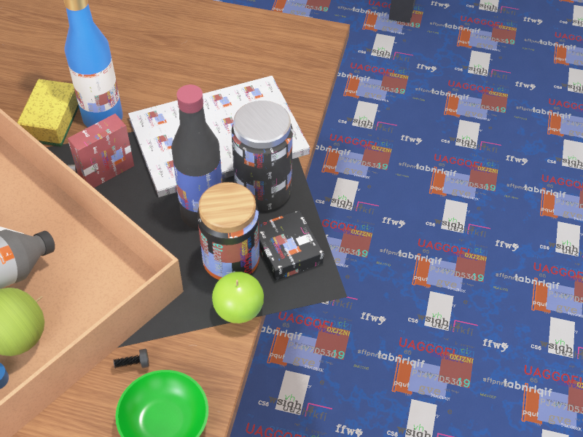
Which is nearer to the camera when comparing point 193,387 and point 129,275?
point 193,387

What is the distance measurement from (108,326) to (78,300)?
0.102 metres

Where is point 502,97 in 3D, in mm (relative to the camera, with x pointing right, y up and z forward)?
(542, 310, 2224)

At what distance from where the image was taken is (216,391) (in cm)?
103.6

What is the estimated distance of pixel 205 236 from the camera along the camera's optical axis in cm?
105.4

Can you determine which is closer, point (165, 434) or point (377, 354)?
point (165, 434)

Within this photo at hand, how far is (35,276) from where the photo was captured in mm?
1122

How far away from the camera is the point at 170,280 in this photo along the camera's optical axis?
1.071 m

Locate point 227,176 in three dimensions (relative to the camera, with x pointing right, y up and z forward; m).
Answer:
(-0.090, 0.059, 1.226)

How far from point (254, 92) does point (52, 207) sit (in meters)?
0.346

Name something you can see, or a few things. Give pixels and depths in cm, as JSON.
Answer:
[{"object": "box", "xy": [288, 245], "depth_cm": 112.9}, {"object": "sponge", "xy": [49, 111], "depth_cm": 124.2}]

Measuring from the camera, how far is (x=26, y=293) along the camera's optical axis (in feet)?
3.392

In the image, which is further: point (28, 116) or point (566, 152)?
point (566, 152)

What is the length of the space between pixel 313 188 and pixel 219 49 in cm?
70.7

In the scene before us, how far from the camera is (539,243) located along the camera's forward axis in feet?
6.425

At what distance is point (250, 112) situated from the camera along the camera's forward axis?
3.620ft

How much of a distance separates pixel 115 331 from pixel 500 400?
0.963 metres

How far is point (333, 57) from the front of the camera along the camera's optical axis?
1.376 m
